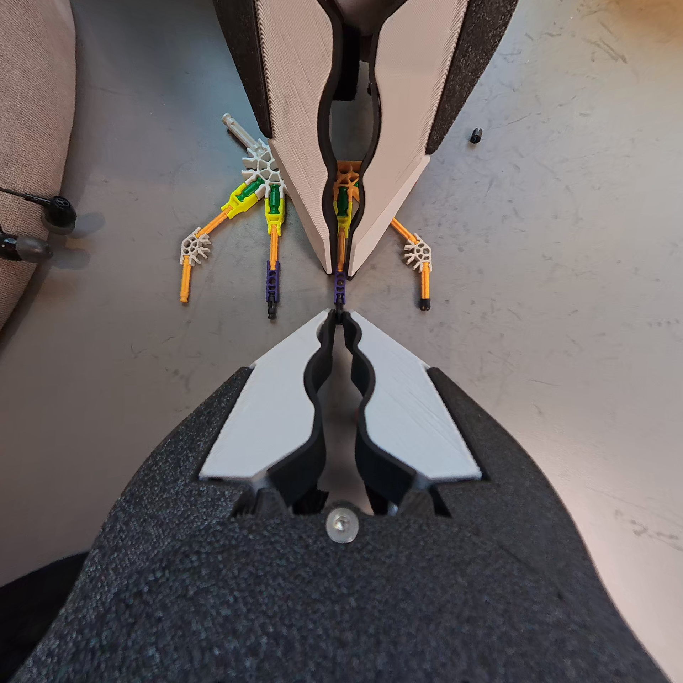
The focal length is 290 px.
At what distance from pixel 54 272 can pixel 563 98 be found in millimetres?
310

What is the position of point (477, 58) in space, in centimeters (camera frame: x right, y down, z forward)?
(4.3, -8.9, 9.0)

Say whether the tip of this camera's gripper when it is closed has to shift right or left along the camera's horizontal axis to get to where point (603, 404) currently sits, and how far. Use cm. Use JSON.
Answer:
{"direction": "right", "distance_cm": 13.8}

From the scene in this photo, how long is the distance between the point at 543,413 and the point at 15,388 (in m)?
0.27

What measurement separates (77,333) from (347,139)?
7.24 inches

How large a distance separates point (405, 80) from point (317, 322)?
0.09 m

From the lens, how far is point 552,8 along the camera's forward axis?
180mm

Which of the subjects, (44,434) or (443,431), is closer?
(443,431)

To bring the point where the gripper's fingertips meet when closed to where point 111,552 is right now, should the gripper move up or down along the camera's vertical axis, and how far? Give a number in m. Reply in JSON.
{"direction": "down", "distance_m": 0.052}

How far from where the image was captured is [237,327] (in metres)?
0.15

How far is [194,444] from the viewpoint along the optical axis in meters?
0.07

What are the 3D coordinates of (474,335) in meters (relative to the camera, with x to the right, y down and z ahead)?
(0.072, -0.003, 0.155)

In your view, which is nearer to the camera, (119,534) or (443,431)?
(119,534)

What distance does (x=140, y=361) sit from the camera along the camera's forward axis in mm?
151

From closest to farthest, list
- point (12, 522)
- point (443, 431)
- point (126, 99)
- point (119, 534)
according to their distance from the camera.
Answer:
point (119, 534) → point (443, 431) → point (12, 522) → point (126, 99)

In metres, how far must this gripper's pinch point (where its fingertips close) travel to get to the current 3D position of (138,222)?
0.12

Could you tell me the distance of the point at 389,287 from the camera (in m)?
0.16

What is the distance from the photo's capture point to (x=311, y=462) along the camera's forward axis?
2.78 inches

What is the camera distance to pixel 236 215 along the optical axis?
6.35 inches

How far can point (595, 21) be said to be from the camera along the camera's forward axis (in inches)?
7.07

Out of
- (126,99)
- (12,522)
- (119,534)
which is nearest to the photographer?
(119,534)

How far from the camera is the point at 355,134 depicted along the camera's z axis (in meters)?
0.17

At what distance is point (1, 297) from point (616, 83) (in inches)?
14.26

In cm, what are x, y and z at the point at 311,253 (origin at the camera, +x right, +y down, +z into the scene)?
(-1.7, -4.9, 15.9)

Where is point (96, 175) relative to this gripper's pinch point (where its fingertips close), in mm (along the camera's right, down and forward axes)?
(-139, -80, 10)

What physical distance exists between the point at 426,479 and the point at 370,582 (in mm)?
24

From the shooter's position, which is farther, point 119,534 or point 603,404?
point 603,404
